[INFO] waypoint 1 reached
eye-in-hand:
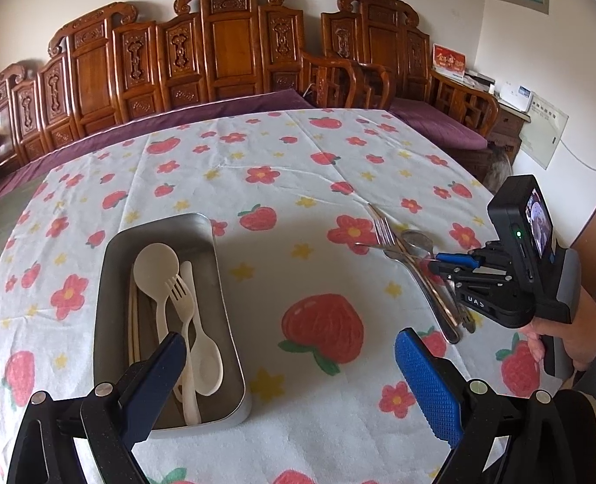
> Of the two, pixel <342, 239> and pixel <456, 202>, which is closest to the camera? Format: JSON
{"estimate": "pixel <342, 239>"}
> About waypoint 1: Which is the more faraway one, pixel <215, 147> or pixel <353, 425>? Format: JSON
{"estimate": "pixel <215, 147>"}
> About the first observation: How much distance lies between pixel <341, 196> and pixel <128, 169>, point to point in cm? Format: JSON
{"estimate_cm": 42}
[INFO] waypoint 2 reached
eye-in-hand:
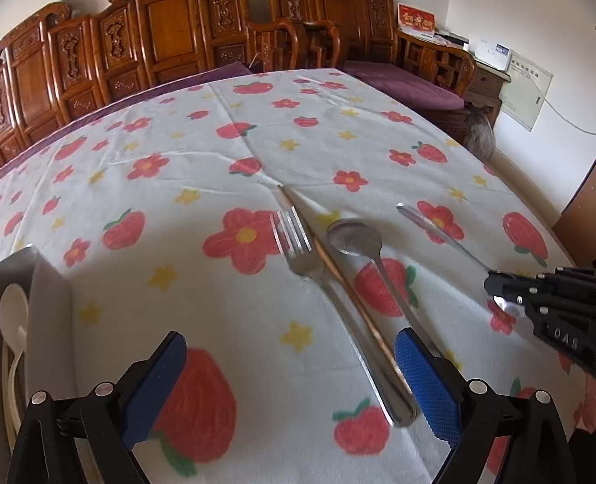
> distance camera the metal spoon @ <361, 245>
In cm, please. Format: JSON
{"estimate_cm": 21}
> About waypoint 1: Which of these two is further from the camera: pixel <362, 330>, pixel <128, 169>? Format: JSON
{"estimate": "pixel <128, 169>"}
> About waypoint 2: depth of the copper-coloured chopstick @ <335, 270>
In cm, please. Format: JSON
{"estimate_cm": 19}
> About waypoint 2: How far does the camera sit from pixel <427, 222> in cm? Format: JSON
{"estimate_cm": 24}
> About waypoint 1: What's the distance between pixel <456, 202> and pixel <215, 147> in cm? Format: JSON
{"estimate_cm": 46}
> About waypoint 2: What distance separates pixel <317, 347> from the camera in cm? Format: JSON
{"estimate_cm": 16}
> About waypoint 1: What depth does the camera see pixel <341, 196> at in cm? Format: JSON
{"estimate_cm": 39}
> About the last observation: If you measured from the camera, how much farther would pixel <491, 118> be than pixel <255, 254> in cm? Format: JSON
{"estimate_cm": 99}
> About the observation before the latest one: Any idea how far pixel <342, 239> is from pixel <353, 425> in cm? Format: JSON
{"estimate_cm": 21}
